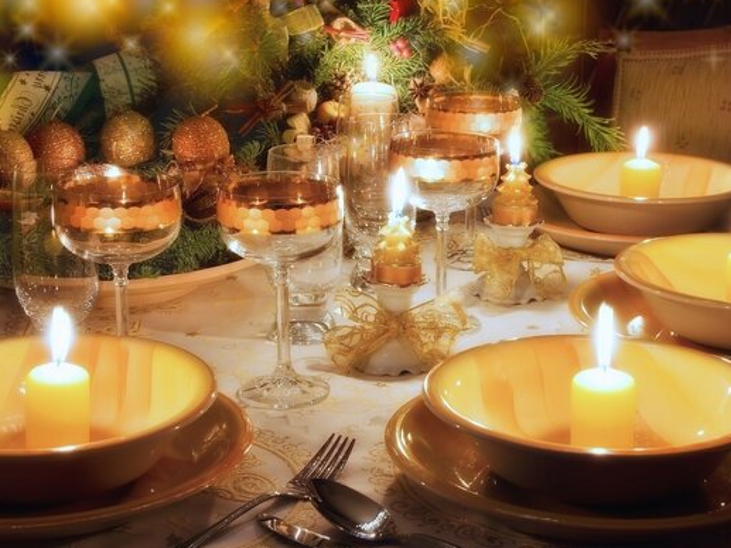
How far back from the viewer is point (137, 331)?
1399mm

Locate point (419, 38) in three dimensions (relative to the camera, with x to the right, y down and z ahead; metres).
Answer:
(0.08, -0.36, 1.90)

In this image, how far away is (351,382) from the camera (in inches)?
48.4

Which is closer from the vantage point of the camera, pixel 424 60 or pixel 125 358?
pixel 125 358

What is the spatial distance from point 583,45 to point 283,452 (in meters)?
1.25

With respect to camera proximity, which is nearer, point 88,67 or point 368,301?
point 368,301

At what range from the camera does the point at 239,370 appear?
1.27m

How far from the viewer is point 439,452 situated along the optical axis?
989 millimetres

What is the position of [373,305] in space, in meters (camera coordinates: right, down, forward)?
(0.01, 0.03, 1.29)

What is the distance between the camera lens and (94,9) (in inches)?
71.6

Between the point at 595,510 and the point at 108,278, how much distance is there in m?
0.76

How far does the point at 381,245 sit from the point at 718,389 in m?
0.43

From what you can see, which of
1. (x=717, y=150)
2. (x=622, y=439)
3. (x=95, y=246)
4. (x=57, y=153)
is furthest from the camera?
(x=717, y=150)

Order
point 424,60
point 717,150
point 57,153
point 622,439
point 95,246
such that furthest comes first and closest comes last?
point 717,150, point 424,60, point 57,153, point 95,246, point 622,439

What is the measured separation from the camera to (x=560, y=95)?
77.0 inches

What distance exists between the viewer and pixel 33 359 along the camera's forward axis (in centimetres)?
105

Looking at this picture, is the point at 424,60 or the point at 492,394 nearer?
the point at 492,394

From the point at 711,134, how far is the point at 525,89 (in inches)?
20.8

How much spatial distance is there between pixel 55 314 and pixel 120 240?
244 mm

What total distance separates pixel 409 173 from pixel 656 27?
2359mm

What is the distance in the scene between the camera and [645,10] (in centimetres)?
342

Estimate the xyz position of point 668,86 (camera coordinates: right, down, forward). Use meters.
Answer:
(0.57, -0.35, 2.34)

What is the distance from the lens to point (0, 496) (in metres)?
0.87
